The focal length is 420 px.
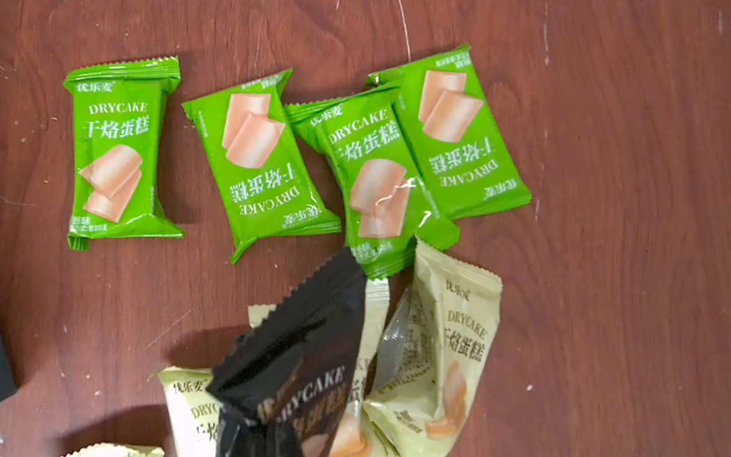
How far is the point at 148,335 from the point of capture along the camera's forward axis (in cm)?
17.0

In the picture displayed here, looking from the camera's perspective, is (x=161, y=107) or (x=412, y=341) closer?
(x=161, y=107)

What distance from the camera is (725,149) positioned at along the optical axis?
0.24 m

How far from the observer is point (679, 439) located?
0.729 ft

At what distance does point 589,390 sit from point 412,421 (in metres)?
0.09

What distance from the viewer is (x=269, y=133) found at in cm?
17.4

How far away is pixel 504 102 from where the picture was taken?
22.1cm

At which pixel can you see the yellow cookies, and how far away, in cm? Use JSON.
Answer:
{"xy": [441, 375], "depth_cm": 16.6}

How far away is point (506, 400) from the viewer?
205mm

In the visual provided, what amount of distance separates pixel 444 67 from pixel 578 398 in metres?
0.15

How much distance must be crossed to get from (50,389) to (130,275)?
0.187ft

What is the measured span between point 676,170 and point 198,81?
0.23 metres

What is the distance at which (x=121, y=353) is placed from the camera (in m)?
0.17

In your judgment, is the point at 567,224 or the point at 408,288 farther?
the point at 567,224

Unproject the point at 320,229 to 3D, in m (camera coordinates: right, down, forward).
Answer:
(-0.021, 0.000, 0.181)

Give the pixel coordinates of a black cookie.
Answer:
[299, 357]

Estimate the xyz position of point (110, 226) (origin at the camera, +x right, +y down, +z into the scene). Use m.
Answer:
(-0.106, -0.001, 0.154)

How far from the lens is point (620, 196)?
0.23 meters

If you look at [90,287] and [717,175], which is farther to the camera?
[717,175]
